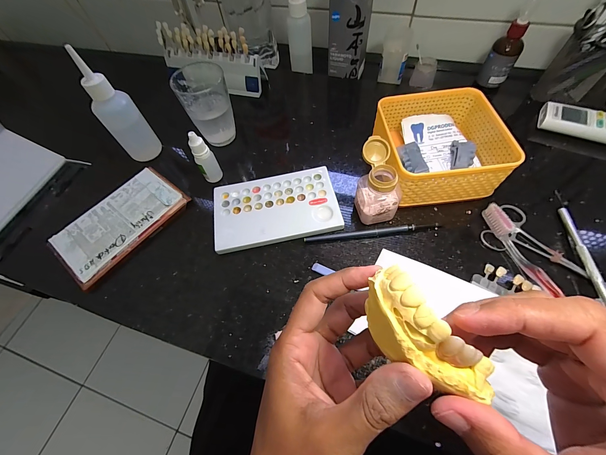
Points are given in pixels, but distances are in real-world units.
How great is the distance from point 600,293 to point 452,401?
0.873 ft

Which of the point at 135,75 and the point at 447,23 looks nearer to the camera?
the point at 447,23

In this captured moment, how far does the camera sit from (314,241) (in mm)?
309

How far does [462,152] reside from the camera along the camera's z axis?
31.8 centimetres

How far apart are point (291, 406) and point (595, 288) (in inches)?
12.56

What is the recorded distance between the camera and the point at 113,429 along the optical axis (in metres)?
1.03

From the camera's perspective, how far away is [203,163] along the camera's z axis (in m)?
0.33

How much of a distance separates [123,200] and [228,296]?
19.7 cm

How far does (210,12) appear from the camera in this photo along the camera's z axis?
1.521ft

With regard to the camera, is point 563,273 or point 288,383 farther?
point 563,273

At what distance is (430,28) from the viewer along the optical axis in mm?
512

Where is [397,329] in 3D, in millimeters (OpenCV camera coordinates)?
(43, 46, 118)

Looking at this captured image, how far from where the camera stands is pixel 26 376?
117.3 cm

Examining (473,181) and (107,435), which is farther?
(107,435)

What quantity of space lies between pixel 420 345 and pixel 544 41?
65.0cm

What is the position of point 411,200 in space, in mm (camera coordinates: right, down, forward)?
(131, -32, 313)

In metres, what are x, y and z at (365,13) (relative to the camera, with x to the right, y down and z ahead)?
(0.091, -0.312, 0.381)

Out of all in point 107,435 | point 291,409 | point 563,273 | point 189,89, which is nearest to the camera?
point 291,409

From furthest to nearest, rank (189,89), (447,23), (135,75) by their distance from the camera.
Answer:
(135,75), (447,23), (189,89)

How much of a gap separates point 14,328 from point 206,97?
1471mm

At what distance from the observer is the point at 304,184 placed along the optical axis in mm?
342

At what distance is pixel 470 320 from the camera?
0.11 metres

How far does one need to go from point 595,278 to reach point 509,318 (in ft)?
0.84
